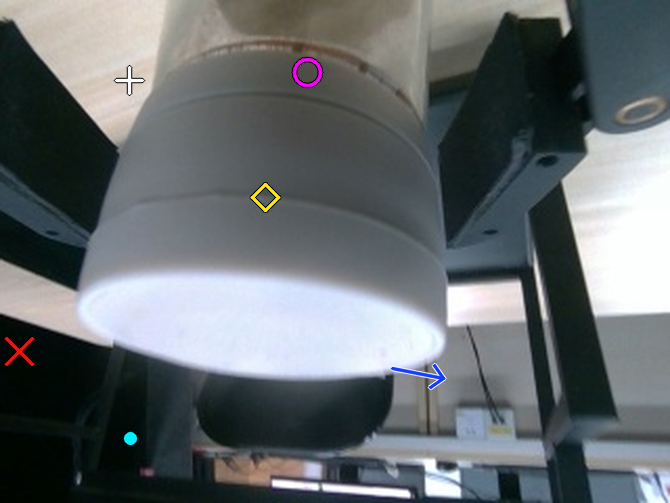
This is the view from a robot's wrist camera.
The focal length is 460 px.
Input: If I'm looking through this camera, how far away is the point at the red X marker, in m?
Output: 1.33
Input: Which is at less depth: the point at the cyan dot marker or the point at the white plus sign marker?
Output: point at the white plus sign marker
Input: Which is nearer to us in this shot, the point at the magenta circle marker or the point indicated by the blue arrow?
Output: point at the magenta circle marker
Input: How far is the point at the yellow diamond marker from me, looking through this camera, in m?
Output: 0.06
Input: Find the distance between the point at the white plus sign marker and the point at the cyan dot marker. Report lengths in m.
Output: 1.51
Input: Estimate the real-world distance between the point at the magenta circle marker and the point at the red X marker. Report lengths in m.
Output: 1.61
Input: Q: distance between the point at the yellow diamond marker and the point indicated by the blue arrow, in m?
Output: 1.55
